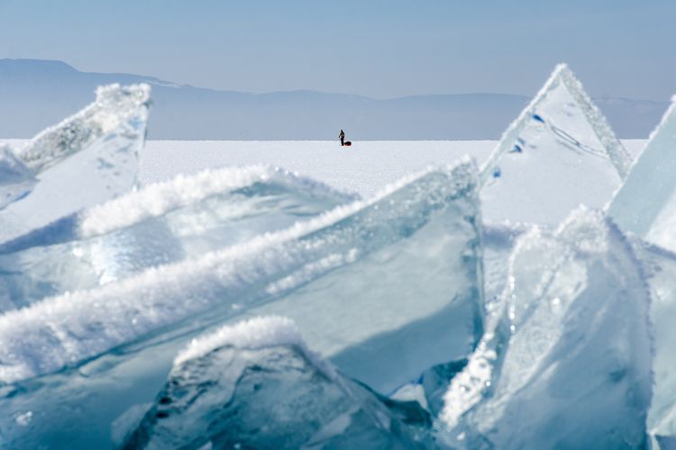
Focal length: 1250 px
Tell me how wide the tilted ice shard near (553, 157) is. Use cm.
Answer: about 45.0 cm
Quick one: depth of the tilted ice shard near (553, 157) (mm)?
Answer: about 3790 mm
